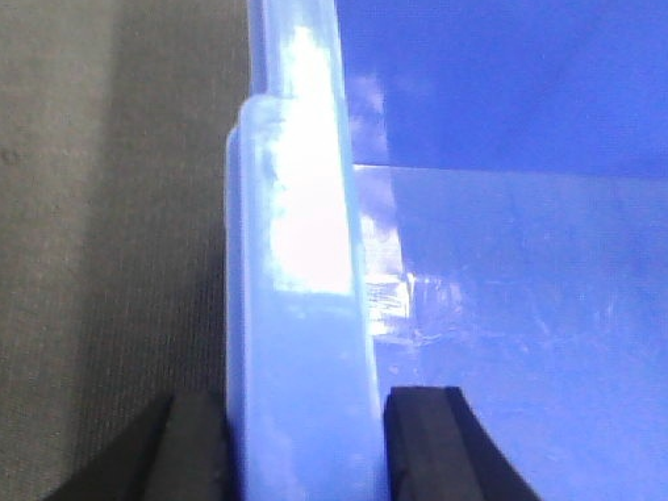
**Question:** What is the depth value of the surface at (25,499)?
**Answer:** 10.0 inches

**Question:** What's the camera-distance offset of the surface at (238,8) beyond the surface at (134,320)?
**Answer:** 3.7 inches

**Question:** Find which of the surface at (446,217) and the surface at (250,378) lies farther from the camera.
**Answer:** The surface at (446,217)

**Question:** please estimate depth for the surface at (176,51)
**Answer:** 14.3 inches

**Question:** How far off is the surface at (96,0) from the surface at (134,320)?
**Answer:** 7.6 inches

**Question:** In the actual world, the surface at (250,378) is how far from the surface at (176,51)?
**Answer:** 12.1 inches

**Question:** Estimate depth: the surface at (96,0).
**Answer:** 14.3 inches

